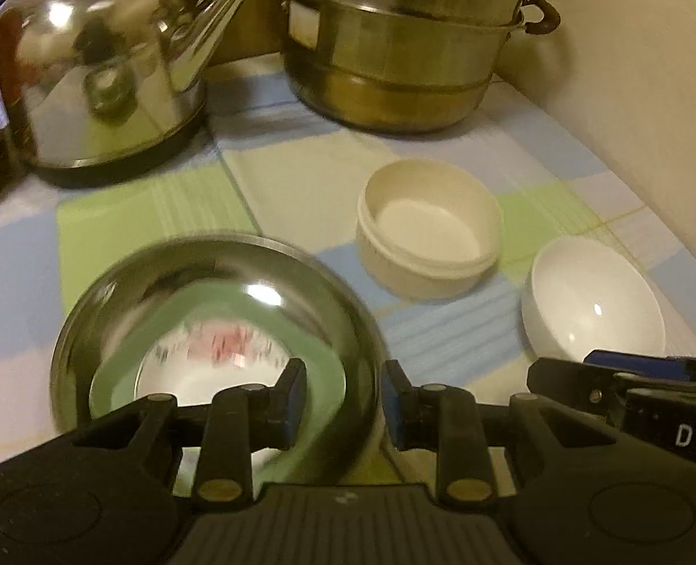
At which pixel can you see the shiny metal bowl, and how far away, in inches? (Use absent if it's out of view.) (88, 315), 9.5 inches
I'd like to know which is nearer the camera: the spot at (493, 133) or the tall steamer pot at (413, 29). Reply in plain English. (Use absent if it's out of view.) From the camera's viewpoint, the closer of the spot at (493, 133) and the tall steamer pot at (413, 29) is the tall steamer pot at (413, 29).
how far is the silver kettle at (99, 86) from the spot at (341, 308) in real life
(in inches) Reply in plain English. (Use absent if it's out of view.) The direct distance between the spot at (341, 308) and the silver kettle at (99, 86) works out to 10.9 inches.
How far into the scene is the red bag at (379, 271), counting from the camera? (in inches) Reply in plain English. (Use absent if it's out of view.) absent
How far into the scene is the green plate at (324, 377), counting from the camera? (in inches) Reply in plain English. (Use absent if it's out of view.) Looking through the camera, the green plate at (324, 377) is about 10.8 inches away.
